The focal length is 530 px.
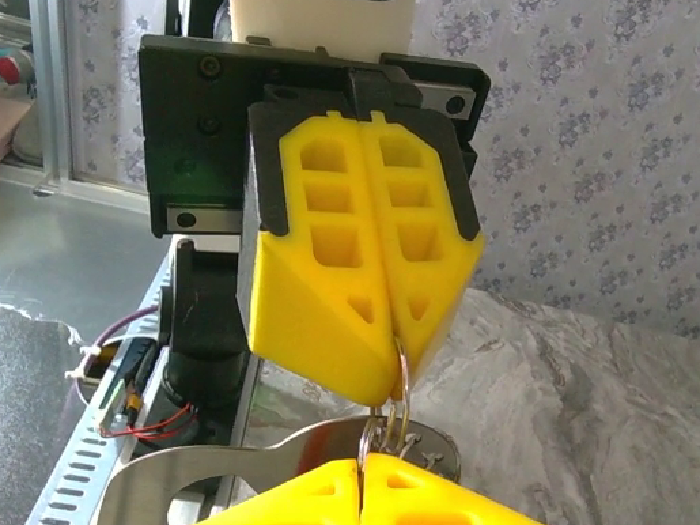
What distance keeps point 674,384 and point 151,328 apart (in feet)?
2.08

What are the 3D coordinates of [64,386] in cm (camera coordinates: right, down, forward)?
(-23.9, 10.4, 44.0)

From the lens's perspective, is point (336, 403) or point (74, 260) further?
point (74, 260)

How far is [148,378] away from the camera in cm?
47.4

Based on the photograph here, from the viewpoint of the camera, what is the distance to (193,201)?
162 millimetres

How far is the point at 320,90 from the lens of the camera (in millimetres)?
143

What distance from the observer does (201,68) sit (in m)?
0.13

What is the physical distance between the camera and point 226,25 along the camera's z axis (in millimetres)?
242

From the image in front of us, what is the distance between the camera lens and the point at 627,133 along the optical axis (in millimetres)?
657

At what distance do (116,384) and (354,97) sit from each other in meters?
0.41

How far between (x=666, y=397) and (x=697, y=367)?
11.3 cm

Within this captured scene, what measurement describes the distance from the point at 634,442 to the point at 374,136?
57.4 centimetres

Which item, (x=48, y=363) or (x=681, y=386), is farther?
(x=681, y=386)

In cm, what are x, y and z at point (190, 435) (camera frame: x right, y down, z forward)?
(-12.9, 14.0, 42.3)

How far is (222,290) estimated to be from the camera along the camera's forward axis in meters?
0.39

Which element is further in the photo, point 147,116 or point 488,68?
point 488,68

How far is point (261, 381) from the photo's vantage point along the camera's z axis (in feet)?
1.63
